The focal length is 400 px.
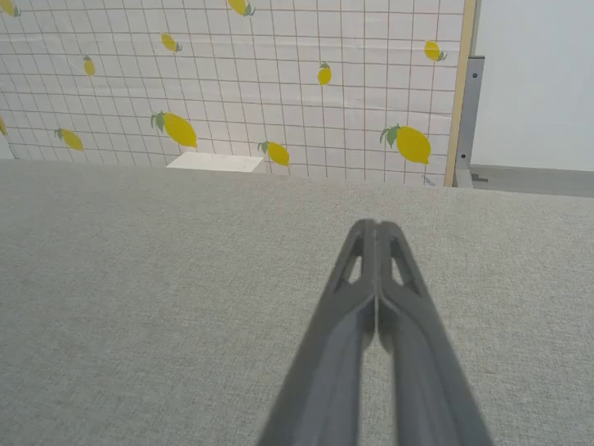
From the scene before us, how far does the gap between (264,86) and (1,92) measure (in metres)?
0.76

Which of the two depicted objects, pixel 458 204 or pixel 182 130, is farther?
pixel 182 130

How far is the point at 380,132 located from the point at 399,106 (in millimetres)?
74

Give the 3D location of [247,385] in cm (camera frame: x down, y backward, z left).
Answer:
(9.2, -24.4, 2.6)

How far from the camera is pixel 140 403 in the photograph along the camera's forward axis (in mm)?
245

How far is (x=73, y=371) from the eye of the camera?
268mm

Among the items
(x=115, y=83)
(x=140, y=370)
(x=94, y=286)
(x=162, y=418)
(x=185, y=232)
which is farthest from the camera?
(x=115, y=83)

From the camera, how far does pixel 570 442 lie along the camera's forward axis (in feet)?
0.62

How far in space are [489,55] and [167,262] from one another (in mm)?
888

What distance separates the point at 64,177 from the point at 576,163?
110.1cm

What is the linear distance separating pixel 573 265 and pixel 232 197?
323 mm

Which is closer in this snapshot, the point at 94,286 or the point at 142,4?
the point at 94,286

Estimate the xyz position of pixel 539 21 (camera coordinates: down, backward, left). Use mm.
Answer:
(-455, -809, -547)

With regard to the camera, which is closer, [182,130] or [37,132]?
[182,130]

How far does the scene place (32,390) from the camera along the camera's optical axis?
10.26 inches

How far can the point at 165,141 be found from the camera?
1105 mm

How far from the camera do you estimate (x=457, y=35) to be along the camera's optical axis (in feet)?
2.42

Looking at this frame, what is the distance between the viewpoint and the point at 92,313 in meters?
0.31

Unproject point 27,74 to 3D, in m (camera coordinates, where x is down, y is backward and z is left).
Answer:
(-0.383, -1.115, 0.689)

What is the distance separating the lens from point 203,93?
98.9cm

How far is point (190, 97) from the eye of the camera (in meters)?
1.00

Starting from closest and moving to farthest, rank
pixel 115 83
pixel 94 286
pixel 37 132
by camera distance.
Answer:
pixel 94 286 < pixel 115 83 < pixel 37 132

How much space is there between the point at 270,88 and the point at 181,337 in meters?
0.75
